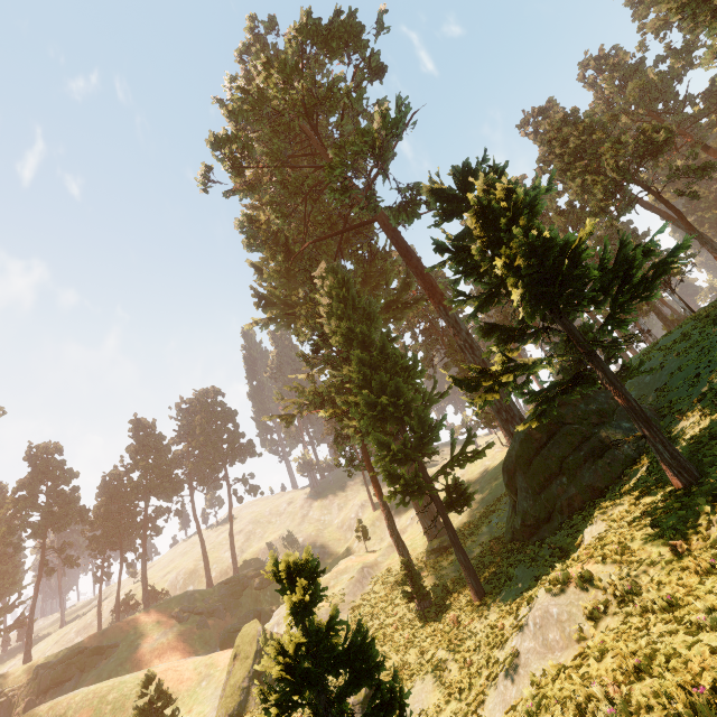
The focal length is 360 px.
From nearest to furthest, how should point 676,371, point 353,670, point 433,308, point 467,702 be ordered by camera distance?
point 353,670 → point 467,702 → point 676,371 → point 433,308

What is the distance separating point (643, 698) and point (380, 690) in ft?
14.9

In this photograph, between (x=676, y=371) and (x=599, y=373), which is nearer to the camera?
(x=599, y=373)

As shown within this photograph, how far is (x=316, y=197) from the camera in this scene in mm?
36438

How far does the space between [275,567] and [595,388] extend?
48.2 feet

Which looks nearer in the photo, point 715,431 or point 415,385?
point 715,431

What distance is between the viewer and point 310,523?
237 feet

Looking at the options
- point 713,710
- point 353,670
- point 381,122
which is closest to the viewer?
point 713,710

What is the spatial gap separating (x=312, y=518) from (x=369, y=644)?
73.0 m

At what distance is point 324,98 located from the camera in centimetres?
2912

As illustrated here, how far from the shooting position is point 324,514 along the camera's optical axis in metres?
74.1

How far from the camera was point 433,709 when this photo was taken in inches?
537

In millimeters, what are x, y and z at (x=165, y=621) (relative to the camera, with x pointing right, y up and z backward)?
(-25269, -34351, -46875)

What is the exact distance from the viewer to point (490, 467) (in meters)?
46.3

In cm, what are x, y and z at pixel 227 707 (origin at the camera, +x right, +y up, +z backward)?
(-911, -2435, -2502)

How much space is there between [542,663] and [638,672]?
3.99 m

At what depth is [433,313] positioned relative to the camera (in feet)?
166

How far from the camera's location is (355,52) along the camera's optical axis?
28.1 meters

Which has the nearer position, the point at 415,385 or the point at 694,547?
the point at 694,547

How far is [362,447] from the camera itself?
2942 cm

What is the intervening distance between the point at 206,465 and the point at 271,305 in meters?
36.0

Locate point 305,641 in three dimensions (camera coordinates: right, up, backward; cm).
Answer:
(-101, -539, -684)

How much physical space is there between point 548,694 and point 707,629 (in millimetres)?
3765
